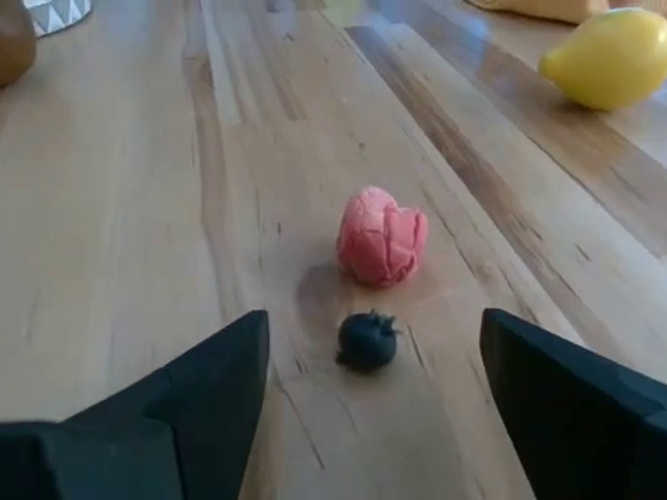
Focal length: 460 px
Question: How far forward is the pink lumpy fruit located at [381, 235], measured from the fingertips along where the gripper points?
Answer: ~2.5 centimetres.

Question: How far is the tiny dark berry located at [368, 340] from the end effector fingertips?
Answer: ~0.8 centimetres.

